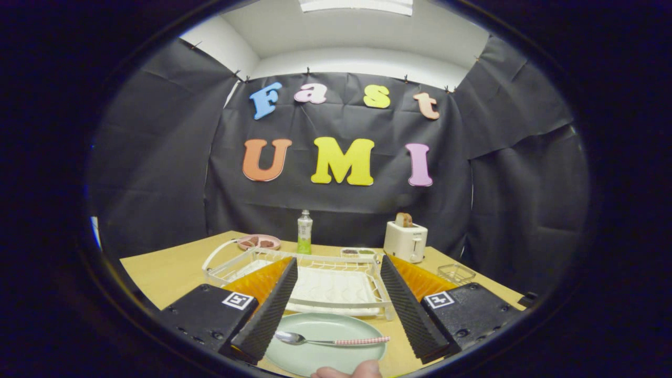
Camera-to-surface at column 230, row 130 range, in mm?
=> 835 mm.
what is distance of the surface at column 345, row 100 to the camera
I need it in mm.
=> 935 mm.
Nearer to camera: the surface at column 285, row 138, or the surface at column 230, row 234?
=> The surface at column 230, row 234.
Quick one: depth of the surface at column 344, row 78, in mm?
=> 951 mm.
